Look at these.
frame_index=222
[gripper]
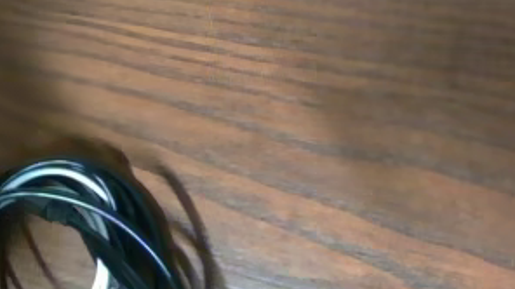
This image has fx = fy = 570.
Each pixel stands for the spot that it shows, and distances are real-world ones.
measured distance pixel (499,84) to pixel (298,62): 3.0 inches
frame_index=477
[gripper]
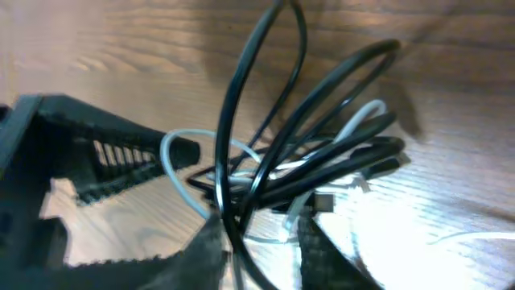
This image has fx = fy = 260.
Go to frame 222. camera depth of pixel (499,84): 8.5 inches
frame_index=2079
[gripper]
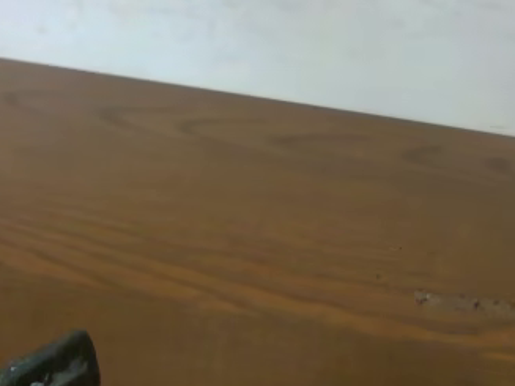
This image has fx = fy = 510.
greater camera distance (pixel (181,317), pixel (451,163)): Pixel (451,163)
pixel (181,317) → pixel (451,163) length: 12.6 inches
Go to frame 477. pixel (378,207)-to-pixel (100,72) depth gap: 8.0 inches
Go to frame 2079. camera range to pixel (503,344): 11.9 inches
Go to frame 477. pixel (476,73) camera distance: 5.0 inches
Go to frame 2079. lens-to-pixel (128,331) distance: 12.7 inches
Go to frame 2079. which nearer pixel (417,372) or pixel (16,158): Pixel (417,372)
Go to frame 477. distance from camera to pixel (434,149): 5.5 inches
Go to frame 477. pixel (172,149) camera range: 5.7 inches
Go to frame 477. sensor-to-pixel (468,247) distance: 5.3 inches
